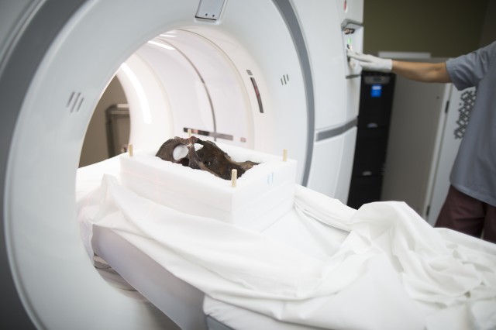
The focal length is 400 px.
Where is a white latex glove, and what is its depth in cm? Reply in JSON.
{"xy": [371, 62], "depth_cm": 169.5}
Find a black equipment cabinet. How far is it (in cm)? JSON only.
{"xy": [371, 138], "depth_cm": 203.3}
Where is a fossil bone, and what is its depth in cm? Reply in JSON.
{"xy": [203, 157], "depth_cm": 112.7}
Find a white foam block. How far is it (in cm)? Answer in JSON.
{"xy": [214, 190], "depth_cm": 92.9}
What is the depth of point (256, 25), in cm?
116.6
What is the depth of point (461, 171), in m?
1.446
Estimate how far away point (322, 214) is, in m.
1.061
